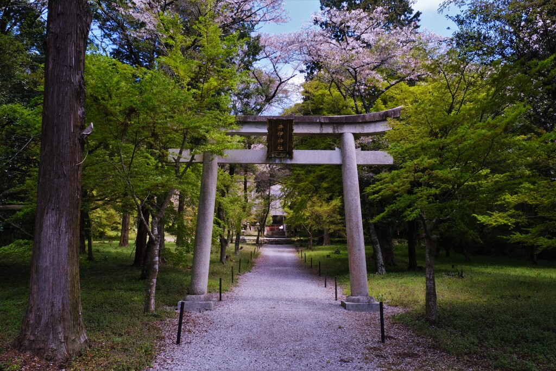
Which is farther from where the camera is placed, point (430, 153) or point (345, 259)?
point (345, 259)

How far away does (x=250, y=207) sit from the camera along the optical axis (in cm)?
2277

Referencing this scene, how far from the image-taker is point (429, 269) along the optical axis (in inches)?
285

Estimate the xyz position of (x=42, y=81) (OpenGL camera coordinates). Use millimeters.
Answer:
(-8281, 3640, -11023)

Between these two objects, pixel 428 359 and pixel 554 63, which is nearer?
pixel 428 359

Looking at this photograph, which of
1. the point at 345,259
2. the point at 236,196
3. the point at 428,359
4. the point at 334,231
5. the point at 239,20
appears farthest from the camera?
the point at 334,231

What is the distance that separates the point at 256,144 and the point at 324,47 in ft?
22.1

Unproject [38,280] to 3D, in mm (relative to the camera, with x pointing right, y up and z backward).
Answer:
(-3534, -1404, -4641)

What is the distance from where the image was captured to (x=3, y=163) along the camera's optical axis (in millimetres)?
8594

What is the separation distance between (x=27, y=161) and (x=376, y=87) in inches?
608

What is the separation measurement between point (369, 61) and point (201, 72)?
9.27 meters

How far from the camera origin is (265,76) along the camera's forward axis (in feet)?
54.4

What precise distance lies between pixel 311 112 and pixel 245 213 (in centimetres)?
816

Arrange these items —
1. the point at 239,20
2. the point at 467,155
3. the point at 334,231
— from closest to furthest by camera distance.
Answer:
the point at 467,155, the point at 239,20, the point at 334,231

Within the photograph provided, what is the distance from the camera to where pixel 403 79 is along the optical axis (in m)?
15.4

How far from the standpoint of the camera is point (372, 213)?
16219 mm

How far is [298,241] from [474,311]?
3197 cm

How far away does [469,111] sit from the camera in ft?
21.9

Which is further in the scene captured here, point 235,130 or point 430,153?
point 235,130

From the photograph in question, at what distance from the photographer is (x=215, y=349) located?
5.78m

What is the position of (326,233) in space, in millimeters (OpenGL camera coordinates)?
(5317, -5347, -34750)

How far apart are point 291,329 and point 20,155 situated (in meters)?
10.2

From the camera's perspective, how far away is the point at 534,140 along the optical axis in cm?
651
